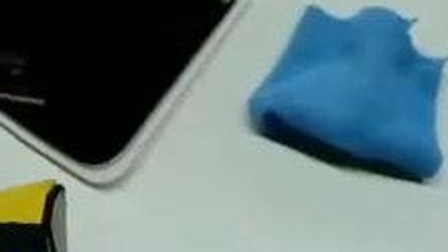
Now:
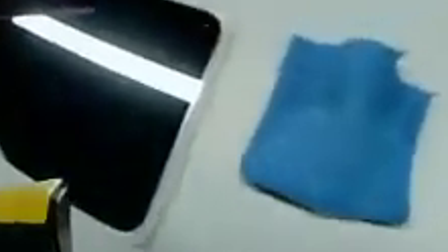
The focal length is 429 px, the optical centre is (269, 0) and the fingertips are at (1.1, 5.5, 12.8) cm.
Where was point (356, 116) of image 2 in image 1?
[374, 65]
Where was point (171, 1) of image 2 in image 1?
out of view
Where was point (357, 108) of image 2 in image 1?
[376, 58]
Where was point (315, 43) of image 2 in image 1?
[328, 15]
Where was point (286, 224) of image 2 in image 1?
[298, 169]
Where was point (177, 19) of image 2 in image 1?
out of view
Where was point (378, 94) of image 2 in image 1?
[394, 49]
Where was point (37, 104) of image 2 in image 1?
[24, 37]
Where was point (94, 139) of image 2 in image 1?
[82, 72]
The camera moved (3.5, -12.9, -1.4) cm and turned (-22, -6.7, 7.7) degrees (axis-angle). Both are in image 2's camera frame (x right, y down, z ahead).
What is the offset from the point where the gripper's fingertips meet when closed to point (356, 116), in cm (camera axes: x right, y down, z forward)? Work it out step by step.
Same point in image 1: (374, 65)
Lens distortion: small
Without the rotation = (374, 65) rotated by (22, 6.7, -7.7) degrees = (429, -122)
Disparity in y = -122 - 116 = -238 px
Pixels from centre = -122 - 0 = -122 px
Depth = (focal length · move down - pixels from centre · move ahead) / disparity = (429 · (-12.9) - (-122) · (-1.4)) / (-238) = (-5534.1 - 170.8) / (-238) = -5704.9 / (-238) = 24.0 cm
Right of the camera ≈ 5.0 cm
Down from the camera ≈ 6.7 cm
Offset = (right, down, depth) - fingertips = (5.0, 6.7, 24.0) - (1.1, 5.5, 12.8) = (3.9, 1.2, 11.2) cm
Is that point where the fingertips would close? no
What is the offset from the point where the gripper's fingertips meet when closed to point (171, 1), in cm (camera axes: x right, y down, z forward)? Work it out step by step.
Same point in image 1: out of view, so can't triangulate
Depth by eye ≈ 29.7 cm
Right of the camera = (x - centre x) · depth / focal length = (171 - 269) · 29.7 / 429 = -6.8 cm
Down from the camera = (y - centre y) · depth / focal length = (1 - 0) · 29.7 / 429 = 0.1 cm
Offset = (right, down, depth) - fingertips = (-6.8, 0.1, 29.7) - (1.1, 5.5, 12.8) = (-7.9, -5.4, 16.9) cm
Is that point where the fingertips would close? no
